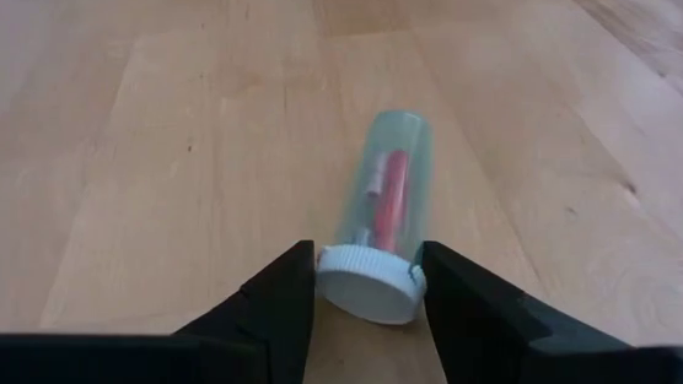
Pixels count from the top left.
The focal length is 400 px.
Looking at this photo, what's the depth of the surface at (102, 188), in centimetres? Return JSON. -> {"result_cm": 13.5}
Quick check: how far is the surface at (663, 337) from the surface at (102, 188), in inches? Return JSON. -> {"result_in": 6.9}
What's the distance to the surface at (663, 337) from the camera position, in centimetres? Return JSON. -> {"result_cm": 10.5}
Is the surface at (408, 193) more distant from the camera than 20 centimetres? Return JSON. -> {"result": false}
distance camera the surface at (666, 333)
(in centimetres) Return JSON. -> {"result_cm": 10.6}
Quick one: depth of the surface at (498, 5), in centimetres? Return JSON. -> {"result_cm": 21.6}
